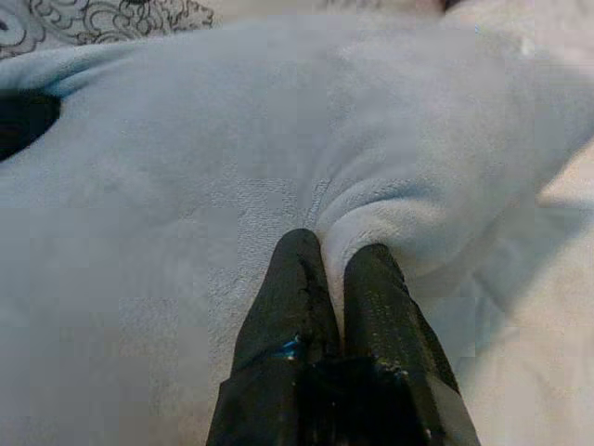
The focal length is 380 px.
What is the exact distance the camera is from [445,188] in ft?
0.326

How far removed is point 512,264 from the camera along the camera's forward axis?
0.292 m

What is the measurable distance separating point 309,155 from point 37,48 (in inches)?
11.88

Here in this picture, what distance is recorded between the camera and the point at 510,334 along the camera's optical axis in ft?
0.847

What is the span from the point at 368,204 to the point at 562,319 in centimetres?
24.4

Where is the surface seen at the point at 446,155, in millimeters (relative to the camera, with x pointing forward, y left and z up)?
(107, -44, 18)

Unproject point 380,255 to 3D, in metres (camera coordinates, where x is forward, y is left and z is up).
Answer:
(0.076, -0.017, -0.007)

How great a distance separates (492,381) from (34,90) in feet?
1.057

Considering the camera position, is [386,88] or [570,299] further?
[570,299]

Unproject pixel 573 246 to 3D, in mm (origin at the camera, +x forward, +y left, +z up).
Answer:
(296, -223, -21)

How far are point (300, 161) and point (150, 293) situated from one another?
6.2cm

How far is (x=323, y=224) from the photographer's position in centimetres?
9.1

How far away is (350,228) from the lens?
0.084m

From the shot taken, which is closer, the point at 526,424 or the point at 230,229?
the point at 230,229

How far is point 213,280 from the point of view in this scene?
0.108m

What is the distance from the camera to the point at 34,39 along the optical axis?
30.2 cm

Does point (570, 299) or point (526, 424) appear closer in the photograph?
point (526, 424)

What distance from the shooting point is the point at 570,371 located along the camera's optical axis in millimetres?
228

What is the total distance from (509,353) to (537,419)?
43 millimetres

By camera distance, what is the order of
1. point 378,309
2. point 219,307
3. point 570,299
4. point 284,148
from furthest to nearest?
point 570,299
point 284,148
point 219,307
point 378,309

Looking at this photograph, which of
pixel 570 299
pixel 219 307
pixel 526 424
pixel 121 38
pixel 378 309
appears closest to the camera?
pixel 378 309

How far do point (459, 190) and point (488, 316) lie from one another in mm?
207

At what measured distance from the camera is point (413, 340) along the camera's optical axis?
0.200ft
